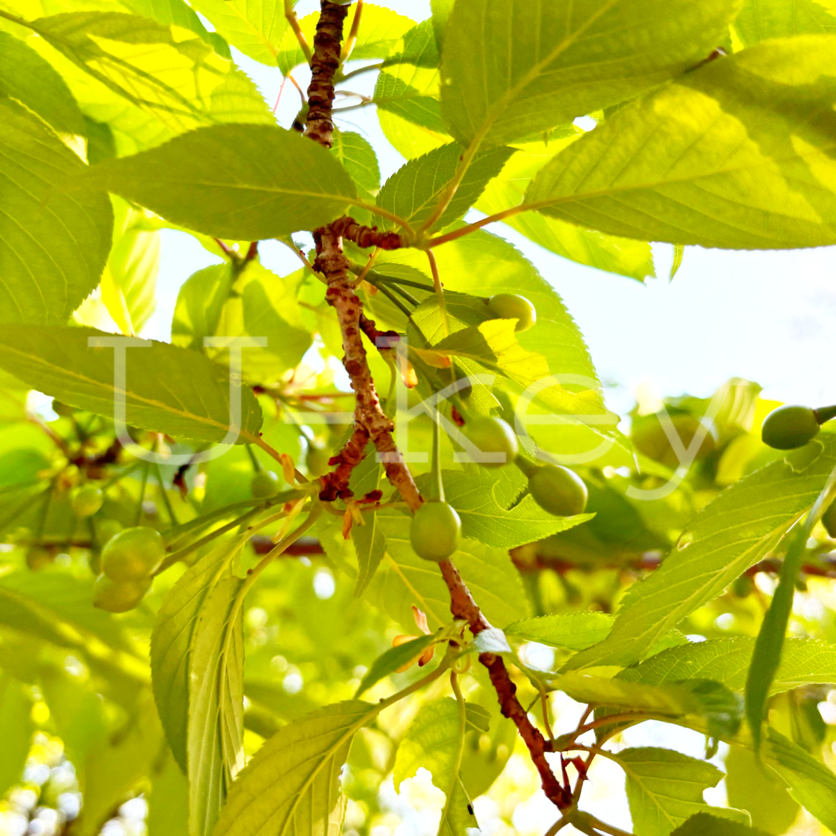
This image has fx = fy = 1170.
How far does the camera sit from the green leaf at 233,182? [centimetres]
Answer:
26.1 centimetres
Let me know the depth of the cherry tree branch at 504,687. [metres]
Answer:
0.284 metres
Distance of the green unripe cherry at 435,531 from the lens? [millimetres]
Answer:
265 millimetres
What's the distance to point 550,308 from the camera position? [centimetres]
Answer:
37.4 centimetres
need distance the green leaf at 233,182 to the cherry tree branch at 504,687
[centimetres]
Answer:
13.5 centimetres
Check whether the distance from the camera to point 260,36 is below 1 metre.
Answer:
yes
